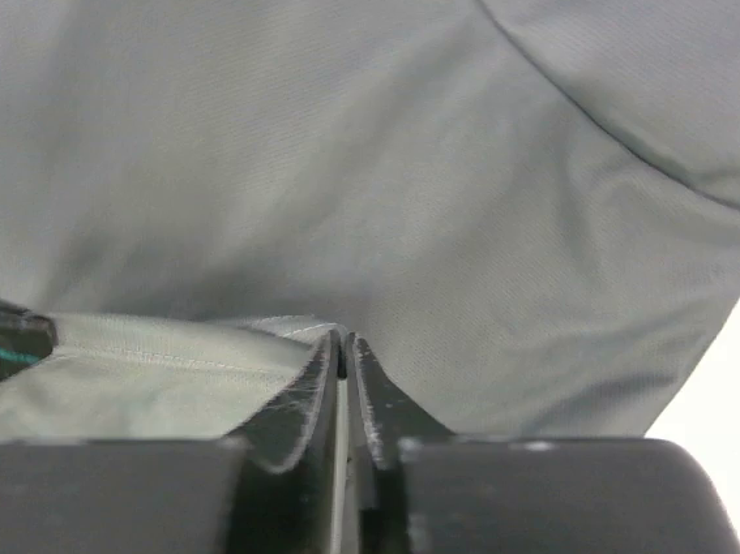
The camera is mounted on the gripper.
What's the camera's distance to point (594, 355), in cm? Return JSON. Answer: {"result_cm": 19.1}
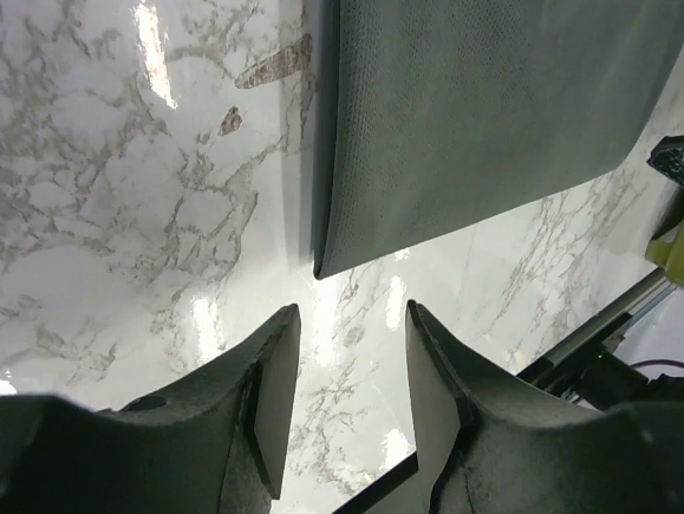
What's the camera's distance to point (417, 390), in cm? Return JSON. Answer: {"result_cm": 11.9}
